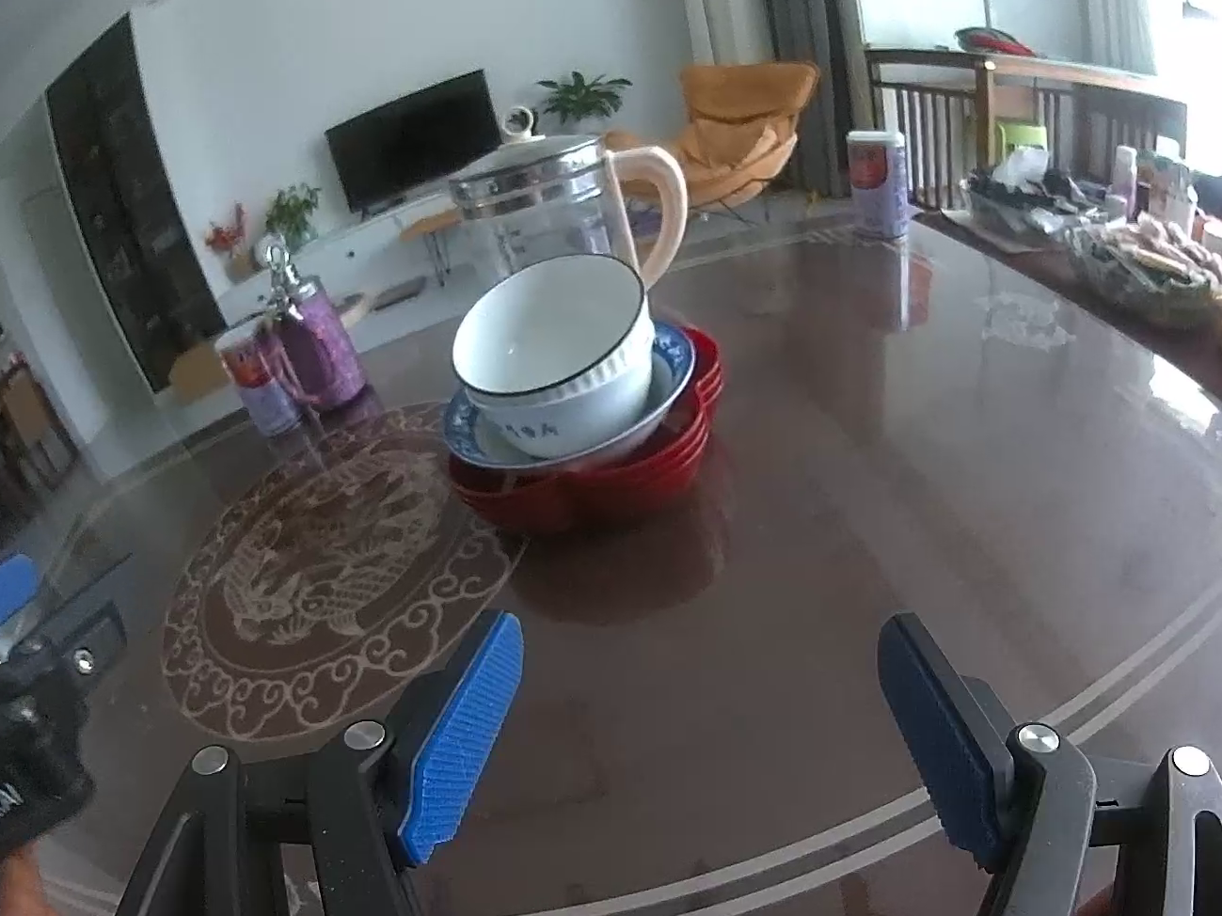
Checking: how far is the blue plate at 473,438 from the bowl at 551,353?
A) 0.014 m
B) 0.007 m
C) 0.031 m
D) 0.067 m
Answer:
D
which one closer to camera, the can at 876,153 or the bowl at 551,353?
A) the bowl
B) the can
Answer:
A
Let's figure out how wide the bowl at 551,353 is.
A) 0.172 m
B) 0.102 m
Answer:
B
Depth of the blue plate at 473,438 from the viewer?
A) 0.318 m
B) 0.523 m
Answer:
A
